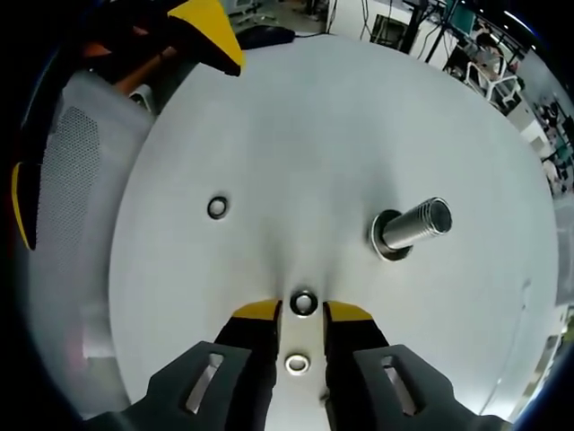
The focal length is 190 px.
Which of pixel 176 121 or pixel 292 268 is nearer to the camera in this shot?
pixel 292 268

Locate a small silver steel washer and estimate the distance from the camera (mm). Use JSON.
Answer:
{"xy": [304, 303], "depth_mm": 123}

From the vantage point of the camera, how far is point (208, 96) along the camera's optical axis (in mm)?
181

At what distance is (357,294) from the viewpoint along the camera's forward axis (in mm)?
124

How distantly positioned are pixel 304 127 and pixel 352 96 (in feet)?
0.26

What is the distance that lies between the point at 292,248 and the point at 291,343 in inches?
2.76

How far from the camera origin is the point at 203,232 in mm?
137

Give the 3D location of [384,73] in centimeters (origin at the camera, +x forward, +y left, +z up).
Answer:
(19.4, -13.3, 21.4)

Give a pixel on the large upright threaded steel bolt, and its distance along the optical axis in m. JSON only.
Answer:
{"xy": [413, 227], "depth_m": 0.084}

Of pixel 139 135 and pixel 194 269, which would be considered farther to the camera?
pixel 139 135

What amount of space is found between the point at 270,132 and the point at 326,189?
2.91 inches

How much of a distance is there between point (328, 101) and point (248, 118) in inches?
3.34

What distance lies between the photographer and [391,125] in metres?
0.16

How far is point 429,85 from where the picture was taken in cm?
19.4

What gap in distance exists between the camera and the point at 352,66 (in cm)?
19.4

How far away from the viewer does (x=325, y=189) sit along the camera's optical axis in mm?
145

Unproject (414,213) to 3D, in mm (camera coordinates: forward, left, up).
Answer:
(83, -61, 3)

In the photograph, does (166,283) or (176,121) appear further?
(176,121)

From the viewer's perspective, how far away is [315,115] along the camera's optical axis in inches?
6.51
